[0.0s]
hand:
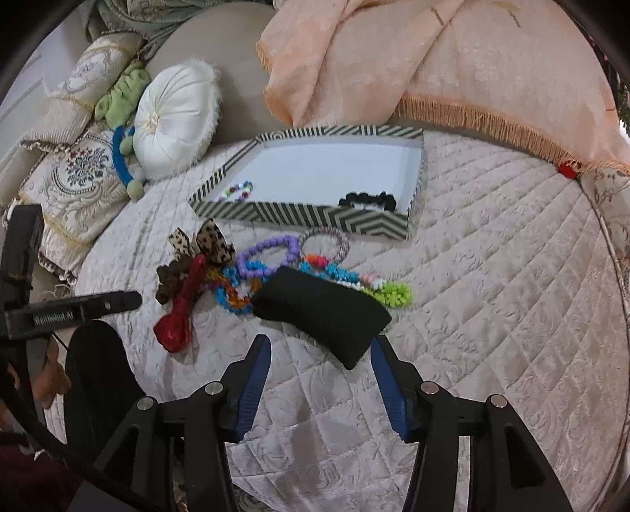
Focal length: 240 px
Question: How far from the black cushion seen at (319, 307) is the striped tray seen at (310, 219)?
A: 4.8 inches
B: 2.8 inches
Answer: A

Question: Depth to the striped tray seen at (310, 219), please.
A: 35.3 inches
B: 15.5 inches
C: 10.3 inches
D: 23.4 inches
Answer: C

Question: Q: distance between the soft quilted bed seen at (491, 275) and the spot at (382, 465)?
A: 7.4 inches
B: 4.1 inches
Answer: A

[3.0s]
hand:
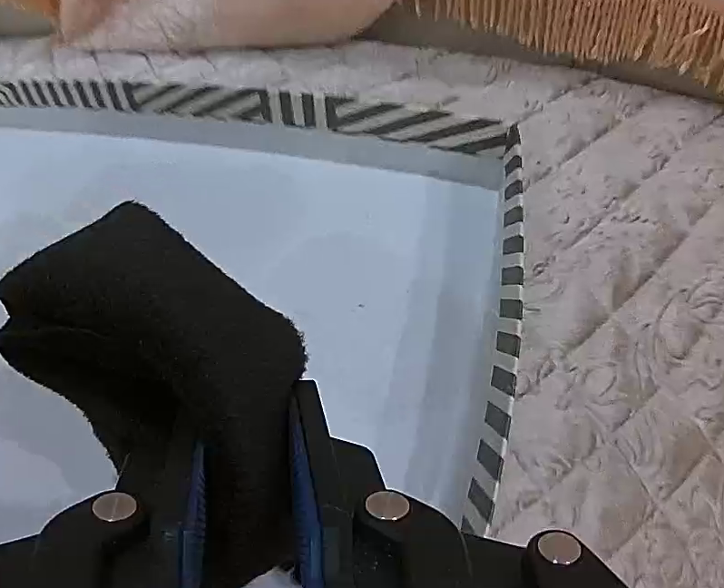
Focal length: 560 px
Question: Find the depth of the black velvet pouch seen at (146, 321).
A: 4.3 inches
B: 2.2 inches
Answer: A

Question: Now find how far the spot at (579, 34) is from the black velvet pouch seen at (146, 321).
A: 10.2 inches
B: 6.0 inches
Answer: A

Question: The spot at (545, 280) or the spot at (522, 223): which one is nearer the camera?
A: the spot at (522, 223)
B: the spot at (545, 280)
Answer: A

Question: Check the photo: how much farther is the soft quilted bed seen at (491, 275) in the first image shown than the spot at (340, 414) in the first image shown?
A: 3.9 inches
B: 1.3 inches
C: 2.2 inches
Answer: B

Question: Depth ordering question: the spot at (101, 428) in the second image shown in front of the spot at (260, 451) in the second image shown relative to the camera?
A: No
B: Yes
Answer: A

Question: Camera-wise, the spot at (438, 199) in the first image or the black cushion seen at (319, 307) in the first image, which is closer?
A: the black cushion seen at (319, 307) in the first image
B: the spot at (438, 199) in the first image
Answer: A

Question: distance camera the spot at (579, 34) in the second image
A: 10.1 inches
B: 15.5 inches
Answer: A

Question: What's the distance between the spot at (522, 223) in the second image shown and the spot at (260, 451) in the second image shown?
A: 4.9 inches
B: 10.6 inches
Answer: A

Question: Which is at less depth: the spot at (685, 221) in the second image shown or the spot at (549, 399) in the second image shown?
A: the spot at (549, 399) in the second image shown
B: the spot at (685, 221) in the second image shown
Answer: A

